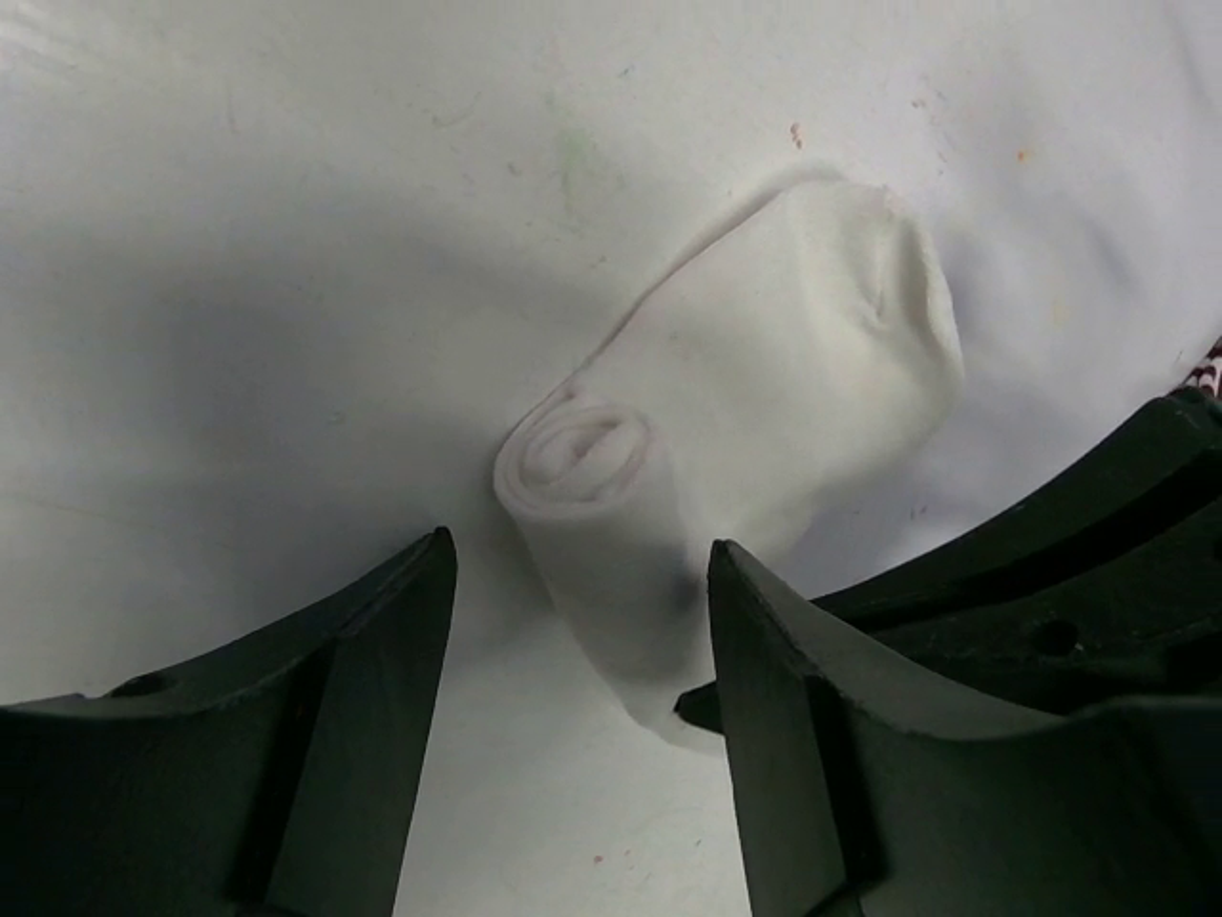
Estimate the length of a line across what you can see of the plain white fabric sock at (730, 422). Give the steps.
Real size ≈ 12.8 cm
Opposite edges: (575, 631), (897, 199)
Size in the image = √((897 - 575)² + (631 - 199)²) = 539 px
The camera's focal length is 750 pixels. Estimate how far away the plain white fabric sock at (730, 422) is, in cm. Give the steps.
Distance = focal length × real size / size in the image = 750 × 12.8 / 539 = 17.8 cm
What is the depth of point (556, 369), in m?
0.157
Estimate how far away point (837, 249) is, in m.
0.177
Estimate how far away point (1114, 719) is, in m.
0.035
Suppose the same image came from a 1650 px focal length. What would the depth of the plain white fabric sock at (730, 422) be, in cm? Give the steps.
Distance = focal length × real size / size in the image = 1650 × 12.8 / 539 = 39.2 cm
